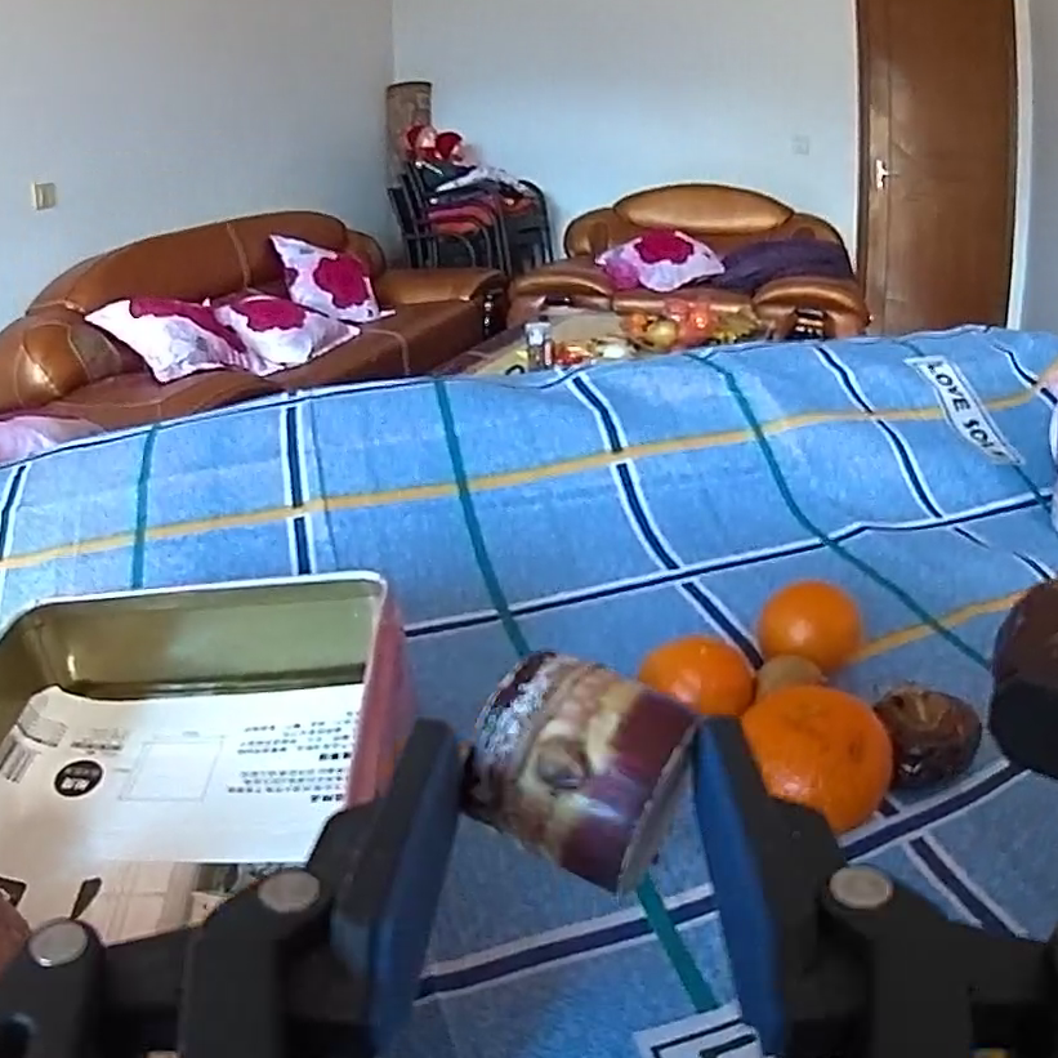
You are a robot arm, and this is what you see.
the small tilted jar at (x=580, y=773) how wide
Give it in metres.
It's about 0.032 metres across.
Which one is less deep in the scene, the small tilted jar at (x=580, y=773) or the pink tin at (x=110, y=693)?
The small tilted jar is the nearer one.
